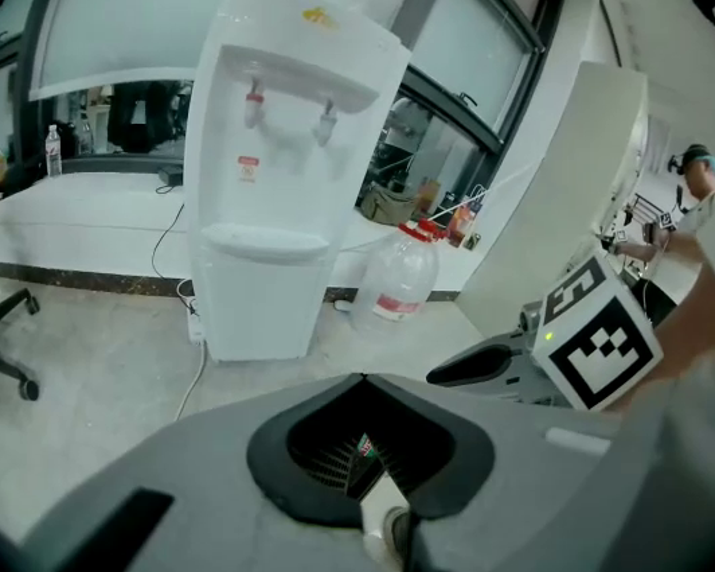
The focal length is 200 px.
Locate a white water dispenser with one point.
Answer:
[286,191]

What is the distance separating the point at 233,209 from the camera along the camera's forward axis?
0.318m

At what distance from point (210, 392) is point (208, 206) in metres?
0.513

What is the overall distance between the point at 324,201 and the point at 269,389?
0.554 m

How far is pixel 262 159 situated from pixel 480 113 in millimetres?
1307

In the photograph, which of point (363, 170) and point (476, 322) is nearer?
point (363, 170)

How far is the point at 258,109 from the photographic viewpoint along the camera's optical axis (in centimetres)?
20.4

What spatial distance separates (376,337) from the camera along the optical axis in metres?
0.831

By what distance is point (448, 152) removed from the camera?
1.157 meters

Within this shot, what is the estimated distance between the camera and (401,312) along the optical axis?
73.2cm

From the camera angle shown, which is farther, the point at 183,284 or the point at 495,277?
the point at 495,277

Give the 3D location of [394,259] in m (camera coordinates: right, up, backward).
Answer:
(0.121, 0.088, -0.650)

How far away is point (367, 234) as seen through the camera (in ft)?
2.682

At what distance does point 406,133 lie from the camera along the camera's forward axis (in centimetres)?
95.8

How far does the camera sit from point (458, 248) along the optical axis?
3.600ft

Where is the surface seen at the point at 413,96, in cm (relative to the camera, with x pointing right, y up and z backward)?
(26.4, 91.3, -72.7)

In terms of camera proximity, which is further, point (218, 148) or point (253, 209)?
point (253, 209)

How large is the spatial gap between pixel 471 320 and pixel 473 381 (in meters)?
1.284
